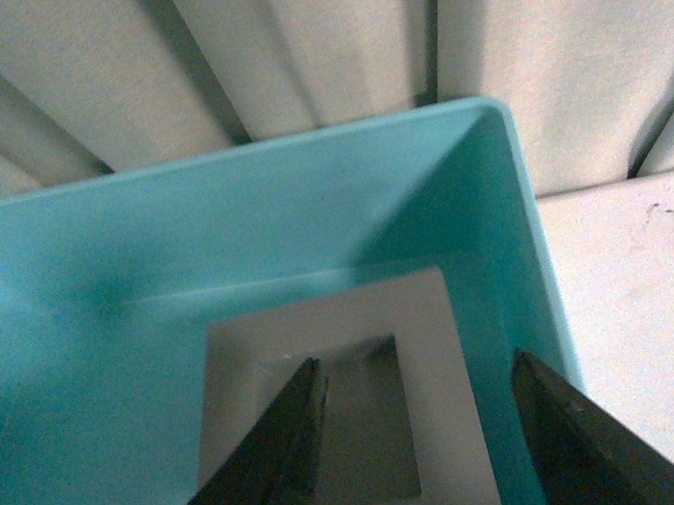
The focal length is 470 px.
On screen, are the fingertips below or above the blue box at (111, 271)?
The fingertips appear below the blue box at (111, 271) in the image.
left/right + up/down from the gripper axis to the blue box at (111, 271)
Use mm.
The gripper should go 152 millimeters to the left and 72 millimeters down.
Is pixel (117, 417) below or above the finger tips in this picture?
In the picture, pixel (117, 417) is below the finger tips.
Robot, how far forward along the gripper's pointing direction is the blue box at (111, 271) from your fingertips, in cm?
Approximately 15.5 centimeters.
